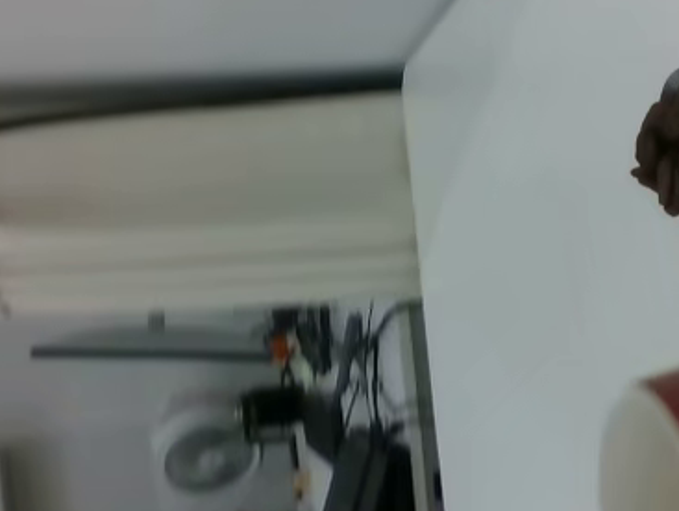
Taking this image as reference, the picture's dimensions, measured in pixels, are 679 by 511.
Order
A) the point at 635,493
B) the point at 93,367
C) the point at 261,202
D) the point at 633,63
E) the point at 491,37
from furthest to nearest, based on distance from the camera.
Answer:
the point at 93,367
the point at 261,202
the point at 491,37
the point at 633,63
the point at 635,493

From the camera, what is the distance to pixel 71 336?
1879 mm

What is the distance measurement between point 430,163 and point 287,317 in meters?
1.393

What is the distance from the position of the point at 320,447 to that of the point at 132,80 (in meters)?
1.231

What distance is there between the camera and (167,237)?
89.6 cm

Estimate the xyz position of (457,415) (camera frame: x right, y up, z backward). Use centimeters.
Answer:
(8.8, -11.9, -82.7)

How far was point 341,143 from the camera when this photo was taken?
3.027ft

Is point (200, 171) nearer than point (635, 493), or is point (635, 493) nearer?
point (635, 493)

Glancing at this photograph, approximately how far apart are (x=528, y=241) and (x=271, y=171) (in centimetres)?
32.2

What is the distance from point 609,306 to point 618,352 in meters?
0.023

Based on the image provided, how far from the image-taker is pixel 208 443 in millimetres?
2923

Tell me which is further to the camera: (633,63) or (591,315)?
(591,315)

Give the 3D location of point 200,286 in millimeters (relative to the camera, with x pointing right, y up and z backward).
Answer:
(-112, -25, -922)

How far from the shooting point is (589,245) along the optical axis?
1.809 feet

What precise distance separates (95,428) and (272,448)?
45.8cm

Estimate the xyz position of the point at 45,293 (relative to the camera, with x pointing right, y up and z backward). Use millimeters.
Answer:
(-232, -31, -919)

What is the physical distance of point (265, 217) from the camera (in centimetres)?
90.5

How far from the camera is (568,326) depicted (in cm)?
58.9

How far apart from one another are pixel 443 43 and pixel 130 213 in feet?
0.925

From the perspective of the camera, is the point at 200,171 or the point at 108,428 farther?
the point at 108,428

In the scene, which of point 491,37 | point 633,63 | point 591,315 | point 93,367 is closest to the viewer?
point 633,63

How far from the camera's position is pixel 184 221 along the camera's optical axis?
2.947ft

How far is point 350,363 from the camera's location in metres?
1.684
